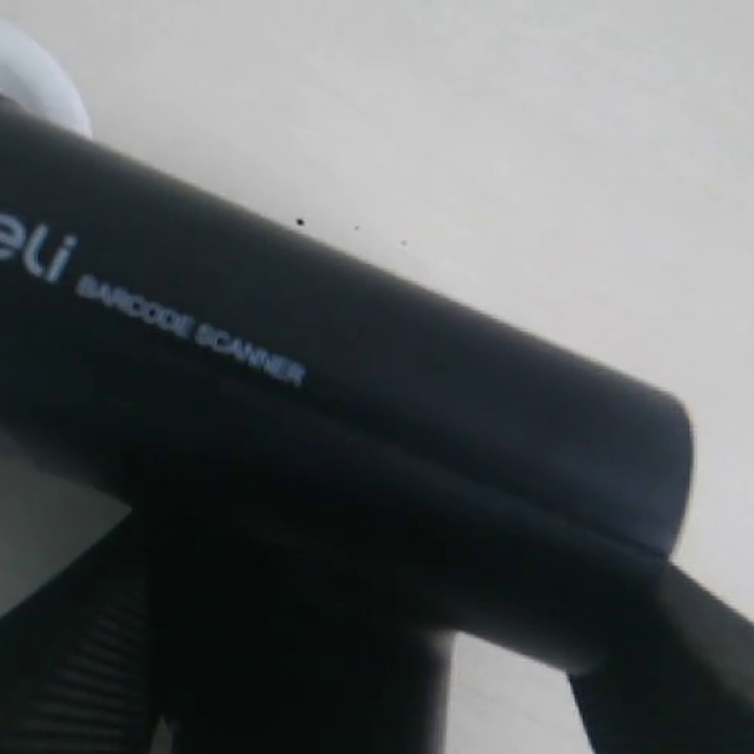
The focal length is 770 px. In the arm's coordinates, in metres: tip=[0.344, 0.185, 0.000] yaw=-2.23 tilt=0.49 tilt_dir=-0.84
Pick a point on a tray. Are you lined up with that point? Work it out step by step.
Tray: pixel (8, 49)
Going straight down, the gripper lands at: (378, 564)
Offset right in the picture ≈ -0.067 m
Offset up in the picture ≈ 0.088 m
Picture right, in the arm's axes = (cos(yaw), sin(yaw)) = (cos(-2.23), sin(-2.23)) = (-0.612, -0.790)
Picture up, in the arm's axes = (-sin(yaw), cos(yaw)) = (0.790, -0.612)
Move = offset right · picture right + offset up · picture up = -0.067 · (-0.612, -0.790) + 0.088 · (0.790, -0.612) = (0.111, -0.001) m
New position = tip + move = (0.344, 0.185) + (0.111, -0.001) = (0.455, 0.184) m
Length of the move = √(0.111² + (-0.001)²) = 0.111 m
Lined up (within 0.02 m)? 0.111 ≥ 0.02, so no
